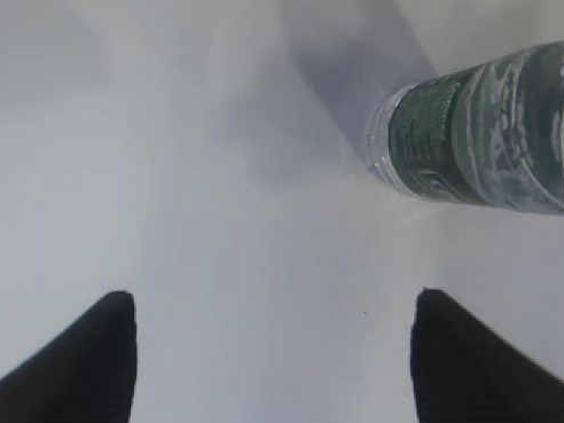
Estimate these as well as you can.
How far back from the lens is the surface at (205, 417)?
269 millimetres.

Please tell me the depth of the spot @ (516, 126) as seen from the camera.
Roughly 177 millimetres from the viewpoint.

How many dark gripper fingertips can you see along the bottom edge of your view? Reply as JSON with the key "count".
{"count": 2}

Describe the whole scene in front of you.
A rounded, shiny object with dark green and clear or whitish parts sits at the upper right on a plain pale grey surface, partly cut off by the edge of the view. A soft shadow falls beside it. Two dark, blurry gripper fingers show at the lower left and lower right, with nothing between them.

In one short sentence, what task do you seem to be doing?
I seem to be reaching towards an object on a pale surface, perhaps to pick it up.

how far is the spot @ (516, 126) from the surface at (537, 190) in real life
Roughly 21 millimetres.

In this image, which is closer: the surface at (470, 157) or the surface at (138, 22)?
The surface at (470, 157), by the look of it.

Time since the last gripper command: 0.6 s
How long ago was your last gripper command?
0.6 s ago

